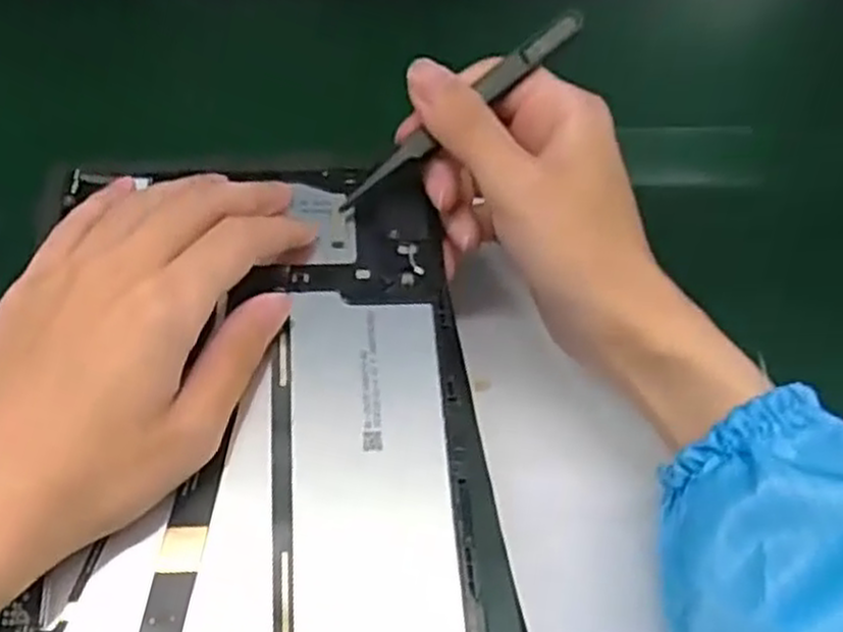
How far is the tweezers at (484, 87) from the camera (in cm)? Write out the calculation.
Edge pixels: (339, 212), (581, 13)
Actual size parallel to the image plane ≈ 12.0 cm
Size in the image = sqrt((581 - 339)^2 + (212 - 13)^2) = 313 px
Focal length ≈ 810 px
Depth = focal length * actual size / size in the image = 810 * 12.0 / 313 = 31.1 cm
